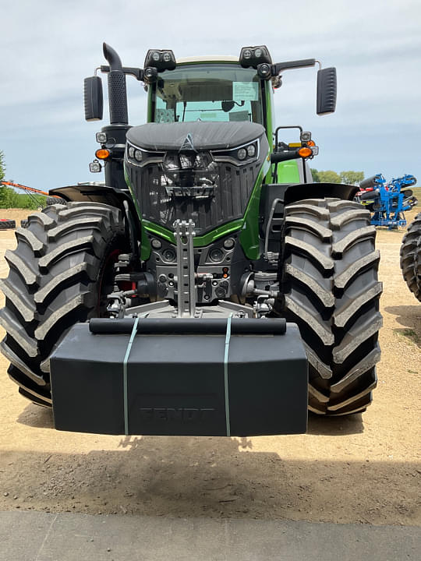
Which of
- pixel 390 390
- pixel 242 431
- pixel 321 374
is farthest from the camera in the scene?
pixel 390 390

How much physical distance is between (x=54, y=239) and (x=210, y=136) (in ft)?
4.31

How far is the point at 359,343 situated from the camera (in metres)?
2.94

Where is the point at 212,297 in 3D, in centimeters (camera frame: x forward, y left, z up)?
(368, -1, -12)

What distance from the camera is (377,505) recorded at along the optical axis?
286cm

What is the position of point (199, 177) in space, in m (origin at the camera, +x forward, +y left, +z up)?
(3.64, 0.07, 0.73)

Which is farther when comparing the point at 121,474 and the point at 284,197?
the point at 284,197

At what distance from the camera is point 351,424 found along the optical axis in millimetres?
3896

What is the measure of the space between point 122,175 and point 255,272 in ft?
9.01

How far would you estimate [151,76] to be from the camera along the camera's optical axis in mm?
4945

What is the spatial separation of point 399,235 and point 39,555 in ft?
76.7

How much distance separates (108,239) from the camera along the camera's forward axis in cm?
358

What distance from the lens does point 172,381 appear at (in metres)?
2.28

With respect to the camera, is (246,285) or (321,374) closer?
(321,374)

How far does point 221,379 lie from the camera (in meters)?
2.25

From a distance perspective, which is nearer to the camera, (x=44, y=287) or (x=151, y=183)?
(x=44, y=287)

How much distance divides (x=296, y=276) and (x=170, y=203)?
1.17 metres

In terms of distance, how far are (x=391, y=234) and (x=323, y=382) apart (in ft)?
74.9

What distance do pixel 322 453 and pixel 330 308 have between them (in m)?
1.16

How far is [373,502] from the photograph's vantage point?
2889 millimetres

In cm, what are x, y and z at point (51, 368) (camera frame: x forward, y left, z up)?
(233, 72, -40)

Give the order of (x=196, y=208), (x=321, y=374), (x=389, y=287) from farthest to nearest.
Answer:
(x=389, y=287) > (x=196, y=208) > (x=321, y=374)

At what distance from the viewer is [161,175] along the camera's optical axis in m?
3.69
